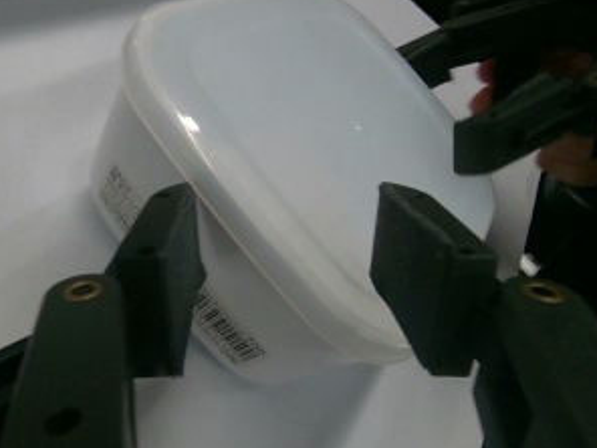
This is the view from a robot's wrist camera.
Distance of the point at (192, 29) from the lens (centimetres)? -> Around 12.5 cm
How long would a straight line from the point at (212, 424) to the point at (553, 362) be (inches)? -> Around 4.1 in
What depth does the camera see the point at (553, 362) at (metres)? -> Around 0.058 m
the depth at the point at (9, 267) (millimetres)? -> Around 122 mm
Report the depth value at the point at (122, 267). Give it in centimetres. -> Around 7.5 cm
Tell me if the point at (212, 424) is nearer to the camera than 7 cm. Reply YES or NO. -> NO
